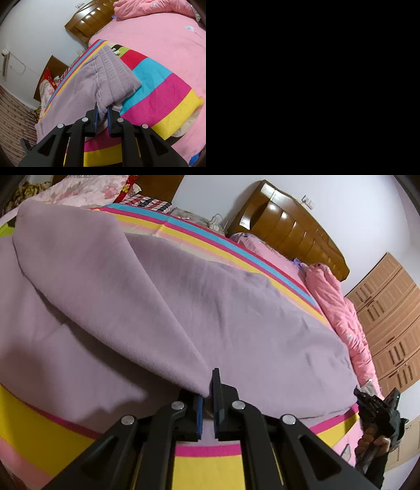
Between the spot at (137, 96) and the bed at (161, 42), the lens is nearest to the spot at (137, 96).
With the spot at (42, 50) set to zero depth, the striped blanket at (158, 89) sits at -109 centimeters.
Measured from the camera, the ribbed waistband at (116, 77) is 13 centimeters away.
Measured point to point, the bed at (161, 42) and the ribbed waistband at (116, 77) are 26 centimeters apart.
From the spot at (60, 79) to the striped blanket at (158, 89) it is 177 centimeters.
